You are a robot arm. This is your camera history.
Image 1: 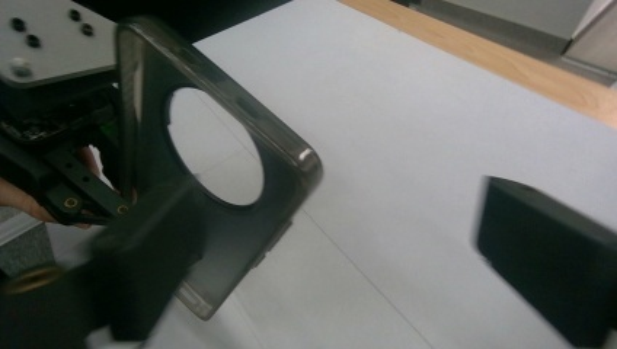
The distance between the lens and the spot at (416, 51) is 0.436 metres.
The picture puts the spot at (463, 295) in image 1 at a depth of 0.236 metres.
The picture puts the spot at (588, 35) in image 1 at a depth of 1.541 metres.
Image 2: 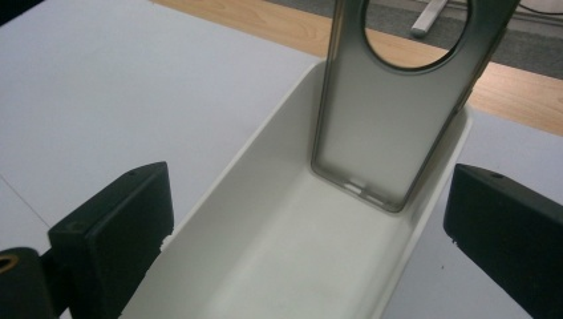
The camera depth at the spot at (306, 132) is 0.216 metres.
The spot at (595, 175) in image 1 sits 0.289 metres from the camera.
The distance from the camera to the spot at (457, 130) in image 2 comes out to 0.156 metres.
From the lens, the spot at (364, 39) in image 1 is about 0.466 metres away.
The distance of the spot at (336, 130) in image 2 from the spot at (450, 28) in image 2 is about 1.445 metres.
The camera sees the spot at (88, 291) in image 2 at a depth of 0.059 metres.
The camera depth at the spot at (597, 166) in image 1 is 0.295 metres.
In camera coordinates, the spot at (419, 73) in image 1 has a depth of 0.407 metres.
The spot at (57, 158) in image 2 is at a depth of 0.303 metres.
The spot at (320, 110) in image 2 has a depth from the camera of 0.205 metres.
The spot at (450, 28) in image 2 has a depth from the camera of 1.310 metres.
